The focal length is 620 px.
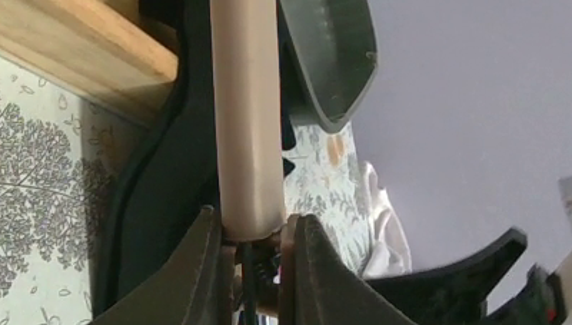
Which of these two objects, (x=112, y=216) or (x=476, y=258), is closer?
(x=112, y=216)

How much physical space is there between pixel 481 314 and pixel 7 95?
0.931 feet

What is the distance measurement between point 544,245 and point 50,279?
706 millimetres

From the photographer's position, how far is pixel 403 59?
897 millimetres

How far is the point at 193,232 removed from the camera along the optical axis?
4.93 inches

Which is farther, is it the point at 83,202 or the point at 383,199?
the point at 383,199

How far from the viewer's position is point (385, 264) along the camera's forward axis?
80.8cm

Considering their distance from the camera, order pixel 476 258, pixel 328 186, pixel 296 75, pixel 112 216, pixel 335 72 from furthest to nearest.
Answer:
pixel 335 72 → pixel 328 186 → pixel 296 75 → pixel 476 258 → pixel 112 216

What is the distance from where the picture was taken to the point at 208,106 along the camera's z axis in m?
0.325

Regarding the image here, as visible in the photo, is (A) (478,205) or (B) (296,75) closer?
(B) (296,75)

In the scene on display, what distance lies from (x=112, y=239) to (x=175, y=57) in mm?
97

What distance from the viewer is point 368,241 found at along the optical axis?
81.9 cm

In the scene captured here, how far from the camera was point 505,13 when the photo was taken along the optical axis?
85.1 centimetres

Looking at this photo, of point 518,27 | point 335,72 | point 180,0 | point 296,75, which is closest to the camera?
point 180,0

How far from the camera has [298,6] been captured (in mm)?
710

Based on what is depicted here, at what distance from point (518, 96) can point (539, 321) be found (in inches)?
23.75

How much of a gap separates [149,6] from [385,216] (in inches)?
23.10

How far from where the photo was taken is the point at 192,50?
320 millimetres

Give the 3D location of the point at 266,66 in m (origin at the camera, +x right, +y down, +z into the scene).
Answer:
(-0.004, -0.020, 0.126)

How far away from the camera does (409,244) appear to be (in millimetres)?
887

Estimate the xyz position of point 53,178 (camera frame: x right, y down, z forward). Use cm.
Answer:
(-11.1, 0.7, 29.1)

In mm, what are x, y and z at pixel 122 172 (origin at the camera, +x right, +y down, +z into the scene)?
(-84, 5, 312)

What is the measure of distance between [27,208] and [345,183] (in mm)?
532
